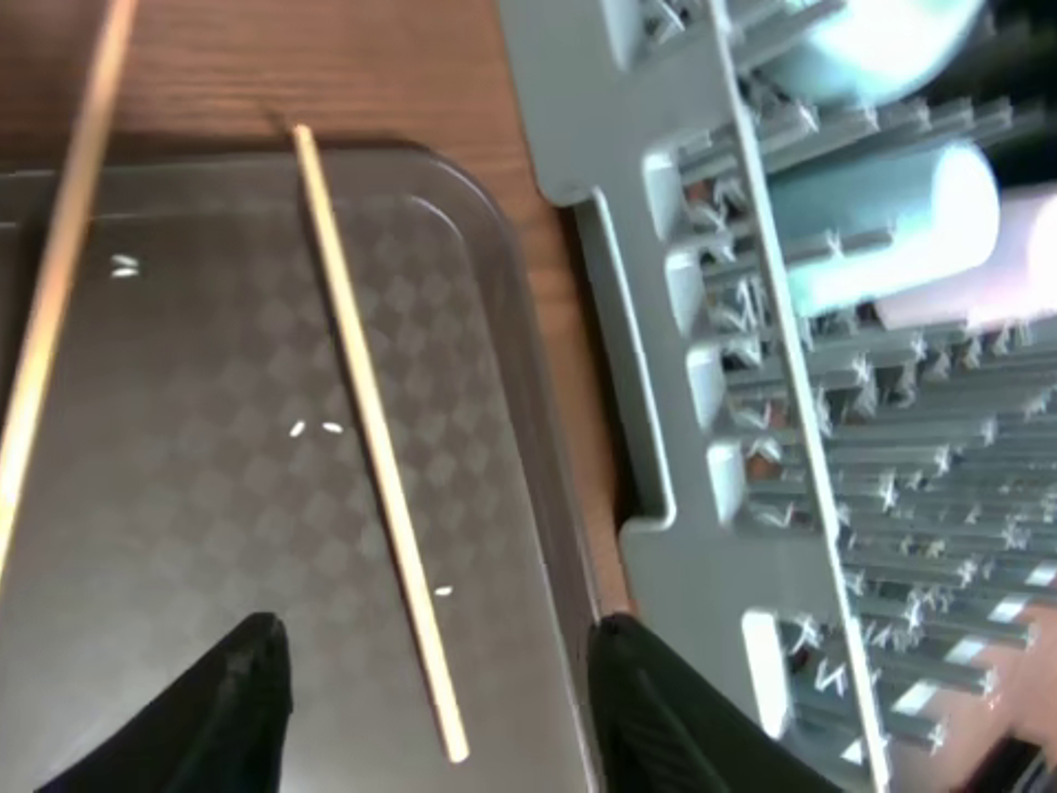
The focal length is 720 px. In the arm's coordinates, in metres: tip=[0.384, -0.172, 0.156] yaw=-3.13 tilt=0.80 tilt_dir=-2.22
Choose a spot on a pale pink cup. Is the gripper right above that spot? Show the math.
Pale pink cup: pixel (1042, 276)
Going straight down, the gripper lands at: (169, 561)
Error right in the picture ≈ 0.363 m
Error up in the picture ≈ 0.130 m
Picture right, in the arm's axes = (cos(yaw), sin(yaw)) = (cos(-3.13), sin(-3.13)) = (-1.000, -0.012)
Picture up, in the arm's axes = (-sin(yaw), cos(yaw)) = (0.012, -1.000)
Move = error right × picture right + error up × picture up = 0.363 × (-1.000, -0.012) + 0.130 × (0.012, -1.000) = (-0.361, -0.134) m
Goal = tip + move = (0.384, -0.172) + (-0.361, -0.134) = (0.023, -0.306) m
Distance to move = √((-0.361)² + (-0.134)²) = 0.385 m
Lined up (within 0.02 m)? 0.385 ≥ 0.02, so no
